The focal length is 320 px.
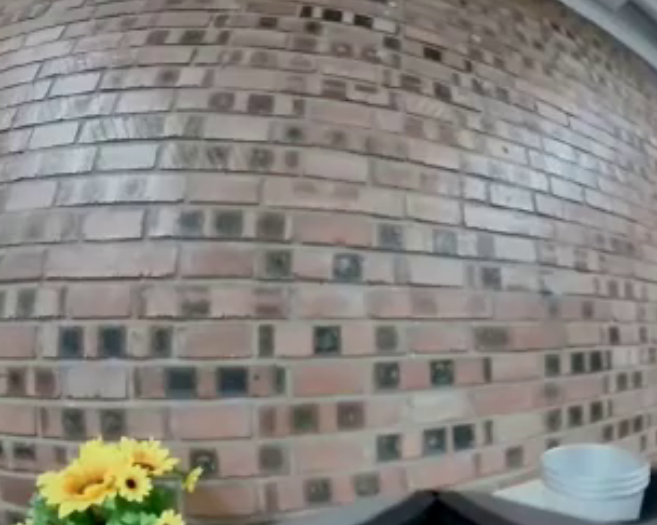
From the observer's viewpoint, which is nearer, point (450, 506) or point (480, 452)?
point (450, 506)

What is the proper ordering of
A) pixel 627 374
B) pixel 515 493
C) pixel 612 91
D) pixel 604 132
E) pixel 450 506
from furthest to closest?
pixel 612 91 → pixel 604 132 → pixel 627 374 → pixel 515 493 → pixel 450 506

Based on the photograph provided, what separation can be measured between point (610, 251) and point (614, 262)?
29 millimetres

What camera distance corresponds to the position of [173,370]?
0.44 m

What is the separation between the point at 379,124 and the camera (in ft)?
1.93

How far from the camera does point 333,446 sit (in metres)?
0.43

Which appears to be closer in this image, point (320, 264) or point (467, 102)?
point (320, 264)

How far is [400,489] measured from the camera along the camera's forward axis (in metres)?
0.41

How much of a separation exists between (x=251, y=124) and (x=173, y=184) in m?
0.16

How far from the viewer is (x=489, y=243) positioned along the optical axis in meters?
0.55

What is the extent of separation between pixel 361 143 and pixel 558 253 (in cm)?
44.5

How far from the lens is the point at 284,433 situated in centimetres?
42.8

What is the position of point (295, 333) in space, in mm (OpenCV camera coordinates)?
(-50, 101, 471)

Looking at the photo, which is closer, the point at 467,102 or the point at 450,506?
the point at 450,506

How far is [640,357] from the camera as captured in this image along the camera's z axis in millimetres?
526

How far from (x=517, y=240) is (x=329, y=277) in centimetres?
36.6

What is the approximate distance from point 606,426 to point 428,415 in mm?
441

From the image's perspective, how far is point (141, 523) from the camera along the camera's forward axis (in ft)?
0.73

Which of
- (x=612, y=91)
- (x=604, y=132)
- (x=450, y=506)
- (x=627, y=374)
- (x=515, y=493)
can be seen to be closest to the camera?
(x=450, y=506)

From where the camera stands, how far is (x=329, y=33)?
0.64 meters

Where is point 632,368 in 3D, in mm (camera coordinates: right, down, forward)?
(691, 220, 514)

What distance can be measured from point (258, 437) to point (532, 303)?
525 millimetres

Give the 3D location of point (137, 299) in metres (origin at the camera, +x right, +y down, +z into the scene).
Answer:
(-0.276, 0.043, 0.463)
